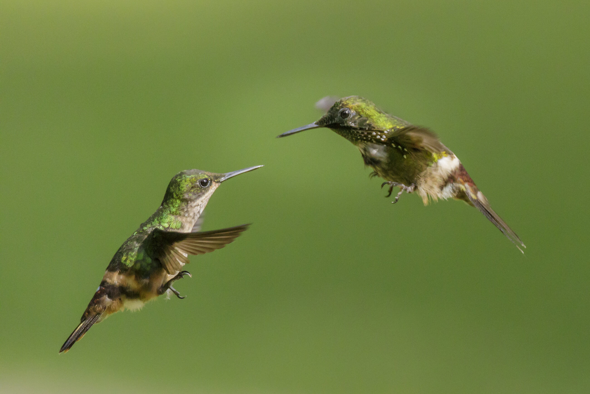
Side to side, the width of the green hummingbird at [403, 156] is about 0.02 m.
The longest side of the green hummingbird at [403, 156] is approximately 0.07 m.
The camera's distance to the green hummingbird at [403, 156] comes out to 0.23 m.
